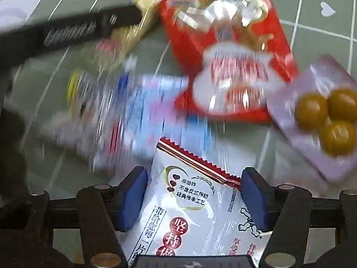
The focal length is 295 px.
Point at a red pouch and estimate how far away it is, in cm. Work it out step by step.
Position in the image: (229, 57)
Edge pixels: (180, 65), (289, 47)
Apparent size = √((289 - 180)² + (65 - 47)²) = 110 px
True size ≈ 8.7 cm
Depth = focal length × true size / apparent size = 295 × 8.7 / 110 = 23.3 cm
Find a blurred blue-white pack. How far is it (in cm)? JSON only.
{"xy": [142, 113], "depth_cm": 22.2}
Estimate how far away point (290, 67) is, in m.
0.214
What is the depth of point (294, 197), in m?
0.086
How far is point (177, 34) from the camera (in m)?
0.233
